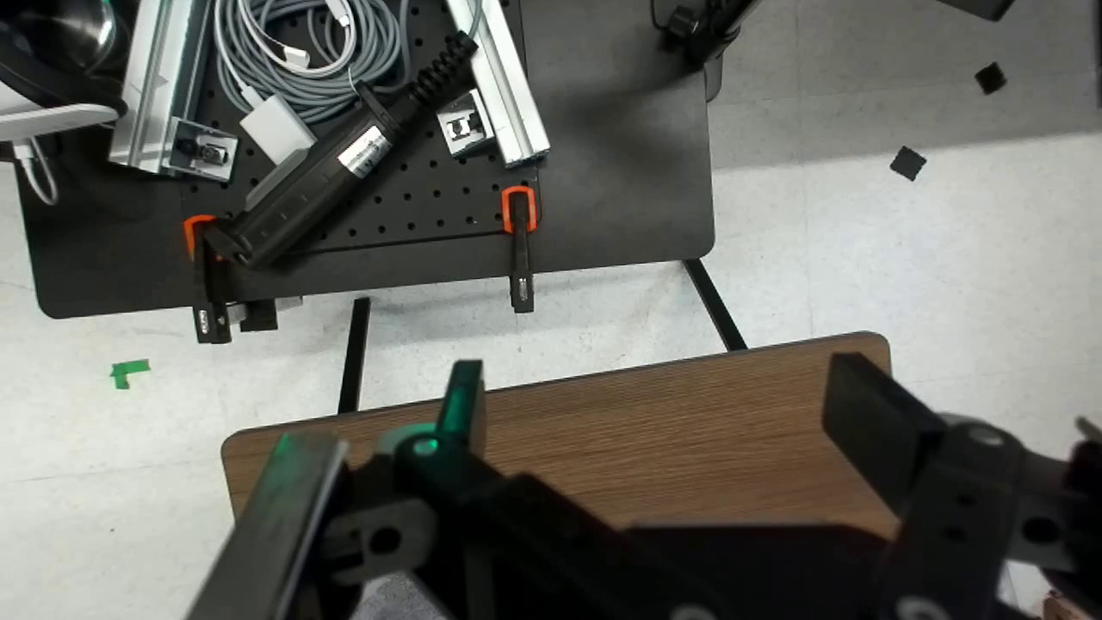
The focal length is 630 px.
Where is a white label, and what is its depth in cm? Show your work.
Pixel: (365, 151)
Opposite edges: (349, 169), (382, 136)
Size in pixels = sqrt((382 - 349)**2 + (169 - 136)**2) = 47 px
Actual size ~ 3.8 cm
Depth = focal length * actual size / size in pixels = 630 * 3.8 / 47 = 50.9 cm
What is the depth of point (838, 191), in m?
1.262
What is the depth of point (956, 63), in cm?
123.5
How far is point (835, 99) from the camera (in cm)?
123.7
